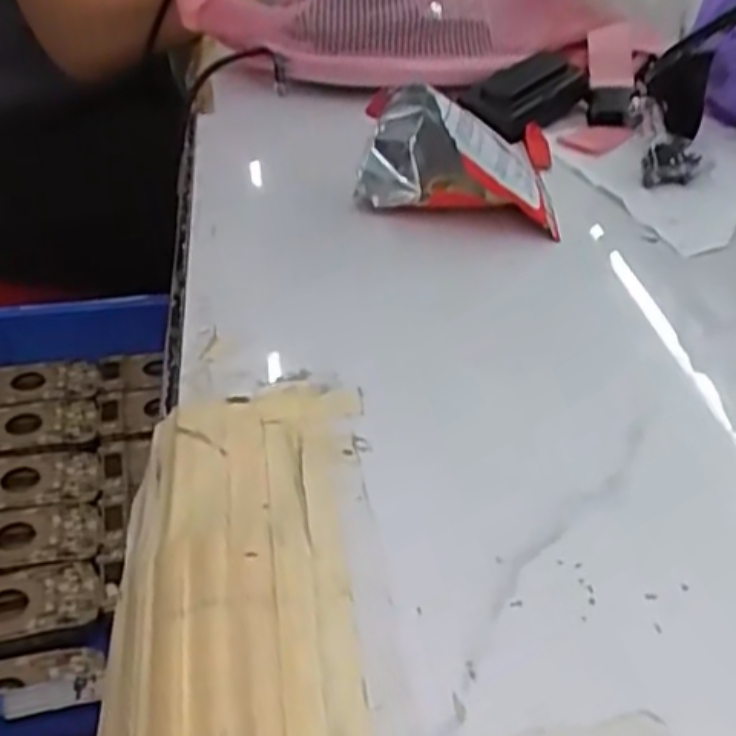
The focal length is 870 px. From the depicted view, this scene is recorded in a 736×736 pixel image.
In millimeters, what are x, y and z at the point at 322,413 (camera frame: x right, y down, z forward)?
(-18, 18, 357)

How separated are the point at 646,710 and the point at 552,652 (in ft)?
0.102

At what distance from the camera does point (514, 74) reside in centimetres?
58.6

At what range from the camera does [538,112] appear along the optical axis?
1.918ft

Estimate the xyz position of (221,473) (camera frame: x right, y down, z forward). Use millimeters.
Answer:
(-54, 39, 327)

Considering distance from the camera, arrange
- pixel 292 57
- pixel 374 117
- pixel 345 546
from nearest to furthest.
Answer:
pixel 345 546 < pixel 374 117 < pixel 292 57

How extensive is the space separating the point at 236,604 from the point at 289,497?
2.07 inches

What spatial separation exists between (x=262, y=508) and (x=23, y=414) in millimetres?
410

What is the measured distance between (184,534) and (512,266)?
0.851 feet

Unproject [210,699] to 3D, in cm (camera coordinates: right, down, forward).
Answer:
(-4.4, 9.3, 24.7)

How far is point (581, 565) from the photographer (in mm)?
298

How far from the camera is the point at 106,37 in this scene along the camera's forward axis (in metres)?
0.688

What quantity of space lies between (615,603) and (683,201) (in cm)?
30.3

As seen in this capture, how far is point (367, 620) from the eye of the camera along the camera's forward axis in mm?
278

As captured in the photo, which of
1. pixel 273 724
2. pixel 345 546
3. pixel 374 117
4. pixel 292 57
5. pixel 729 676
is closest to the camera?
pixel 273 724

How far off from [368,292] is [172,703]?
0.920 ft

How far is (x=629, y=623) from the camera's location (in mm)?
282

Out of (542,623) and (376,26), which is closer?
(542,623)

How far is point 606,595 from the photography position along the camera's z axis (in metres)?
0.289

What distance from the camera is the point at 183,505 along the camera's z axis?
31.2 centimetres

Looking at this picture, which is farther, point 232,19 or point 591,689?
point 232,19

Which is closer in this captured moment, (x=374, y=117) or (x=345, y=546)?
(x=345, y=546)

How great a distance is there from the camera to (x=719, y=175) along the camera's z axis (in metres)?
0.525
